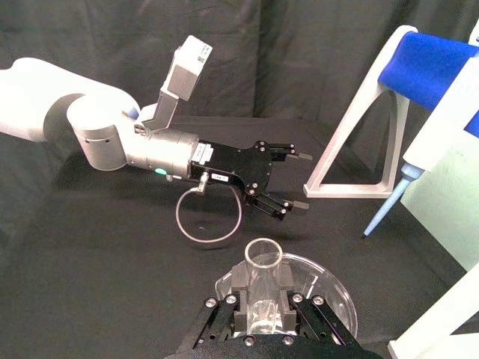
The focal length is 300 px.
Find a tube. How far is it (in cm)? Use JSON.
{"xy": [263, 276], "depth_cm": 13.9}
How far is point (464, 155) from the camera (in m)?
0.710
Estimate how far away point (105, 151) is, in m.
0.358
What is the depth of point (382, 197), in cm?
54.4
